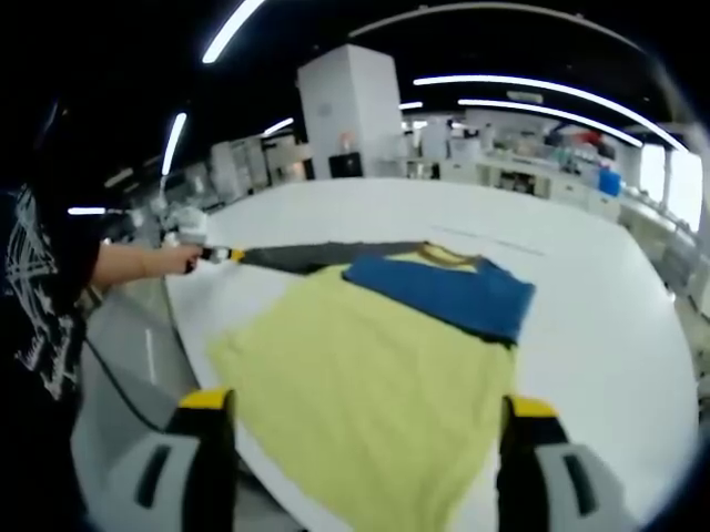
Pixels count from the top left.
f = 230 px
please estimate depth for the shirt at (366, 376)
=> 0.24 metres
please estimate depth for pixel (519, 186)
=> 3.64 metres
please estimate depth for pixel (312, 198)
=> 1.03 metres
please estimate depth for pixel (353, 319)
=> 0.32 metres
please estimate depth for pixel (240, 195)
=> 4.89 metres
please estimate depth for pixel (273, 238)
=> 0.65 metres
